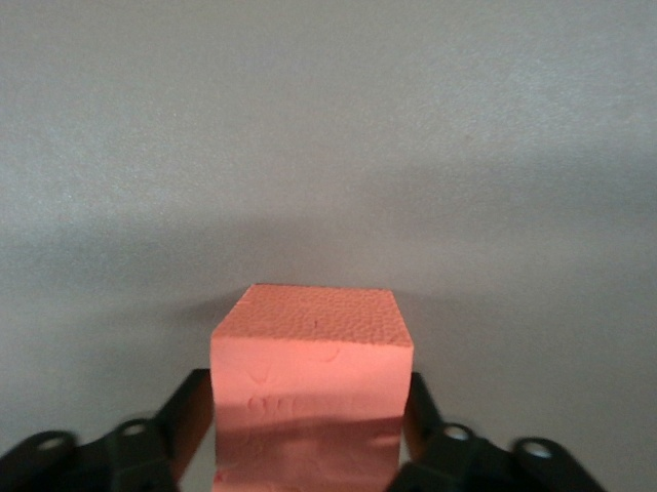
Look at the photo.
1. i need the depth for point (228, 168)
16 centimetres
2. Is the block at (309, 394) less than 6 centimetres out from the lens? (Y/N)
N
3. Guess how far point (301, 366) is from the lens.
11 centimetres
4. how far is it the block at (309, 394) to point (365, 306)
4 centimetres
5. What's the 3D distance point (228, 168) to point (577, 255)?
15 centimetres
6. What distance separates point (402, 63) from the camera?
15 centimetres
